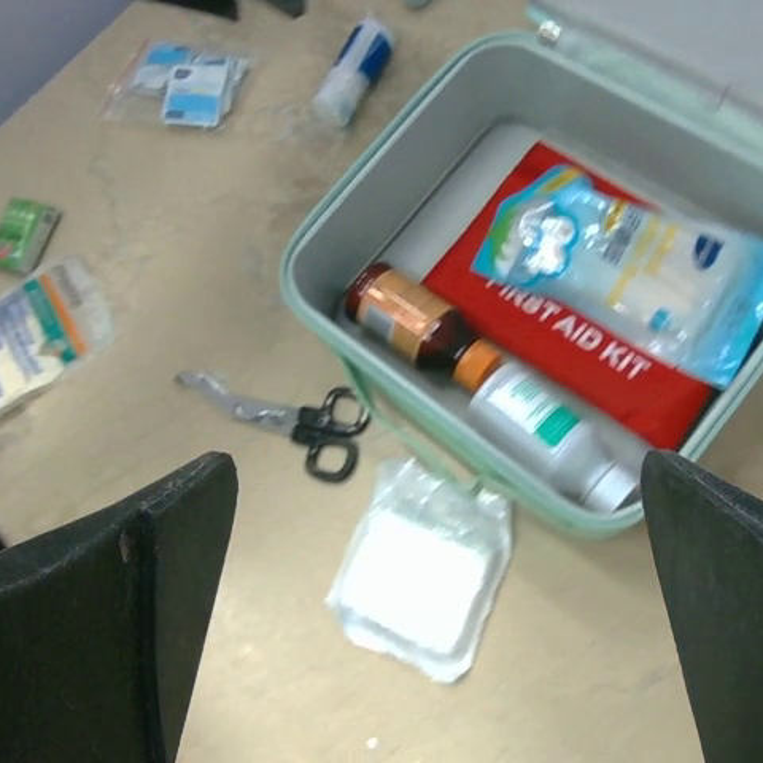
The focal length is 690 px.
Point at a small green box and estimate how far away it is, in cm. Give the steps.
Location: (21, 232)
Edge pixels: (5, 273), (37, 202)
Size in the image = √((37 − 5)² + (273 − 202)²) = 78 px
Actual size ≈ 6.0 cm
Depth = focal length × actual size / size in the image = 690 × 6.0 / 78 = 53.1 cm
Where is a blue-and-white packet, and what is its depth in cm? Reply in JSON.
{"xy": [635, 263], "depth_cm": 41.1}
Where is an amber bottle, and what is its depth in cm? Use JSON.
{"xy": [402, 313], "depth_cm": 41.3}
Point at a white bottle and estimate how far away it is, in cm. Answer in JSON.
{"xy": [547, 433], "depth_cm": 37.7}
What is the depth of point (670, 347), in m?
0.403
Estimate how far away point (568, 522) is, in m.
0.336
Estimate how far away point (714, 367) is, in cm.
39.4
